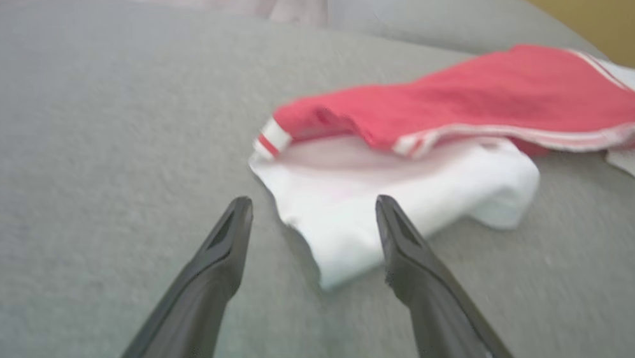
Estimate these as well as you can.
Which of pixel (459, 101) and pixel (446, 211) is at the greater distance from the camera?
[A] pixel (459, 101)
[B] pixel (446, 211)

[A] pixel (459, 101)

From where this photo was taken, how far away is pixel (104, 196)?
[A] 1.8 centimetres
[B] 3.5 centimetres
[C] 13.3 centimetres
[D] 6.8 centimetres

[C] 13.3 centimetres

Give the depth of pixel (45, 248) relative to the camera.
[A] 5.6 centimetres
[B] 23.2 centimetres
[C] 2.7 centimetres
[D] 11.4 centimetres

[D] 11.4 centimetres

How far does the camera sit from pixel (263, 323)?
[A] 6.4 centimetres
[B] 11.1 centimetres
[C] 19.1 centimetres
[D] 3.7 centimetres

[B] 11.1 centimetres

